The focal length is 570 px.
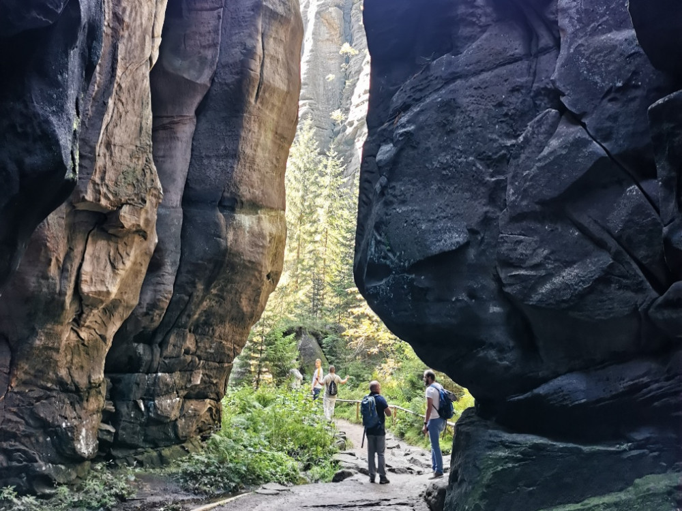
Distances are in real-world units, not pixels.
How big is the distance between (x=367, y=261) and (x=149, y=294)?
4844 millimetres

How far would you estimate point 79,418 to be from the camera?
27.9ft

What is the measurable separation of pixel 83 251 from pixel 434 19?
594cm

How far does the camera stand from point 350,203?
32.6 meters

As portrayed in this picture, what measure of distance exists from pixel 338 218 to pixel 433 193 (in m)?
24.7

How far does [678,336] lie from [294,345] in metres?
18.5

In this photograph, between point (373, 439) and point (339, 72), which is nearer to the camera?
point (373, 439)

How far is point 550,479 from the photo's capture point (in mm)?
5176

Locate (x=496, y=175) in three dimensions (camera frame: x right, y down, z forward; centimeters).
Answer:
(174, -90, 633)

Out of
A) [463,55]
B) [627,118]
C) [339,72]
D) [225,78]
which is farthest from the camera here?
[339,72]

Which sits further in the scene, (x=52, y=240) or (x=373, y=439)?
(x=373, y=439)

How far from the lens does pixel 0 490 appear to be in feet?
24.0

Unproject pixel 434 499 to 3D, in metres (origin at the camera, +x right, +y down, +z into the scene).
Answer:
(1.26, 3.30, 7.64)

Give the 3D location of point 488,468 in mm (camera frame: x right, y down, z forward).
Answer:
(1449, 2091, 5547)

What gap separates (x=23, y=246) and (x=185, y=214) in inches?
241

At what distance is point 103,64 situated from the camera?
25.9ft

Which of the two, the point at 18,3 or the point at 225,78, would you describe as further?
the point at 225,78

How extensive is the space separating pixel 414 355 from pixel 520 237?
15576 millimetres

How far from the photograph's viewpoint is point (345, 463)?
39.6 ft

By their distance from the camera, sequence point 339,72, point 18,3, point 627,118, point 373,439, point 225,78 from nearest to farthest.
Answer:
point 18,3 < point 627,118 < point 373,439 < point 225,78 < point 339,72

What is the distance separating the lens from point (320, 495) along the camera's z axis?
907 centimetres

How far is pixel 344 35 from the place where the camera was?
48.4 metres

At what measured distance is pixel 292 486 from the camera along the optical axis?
10273 mm
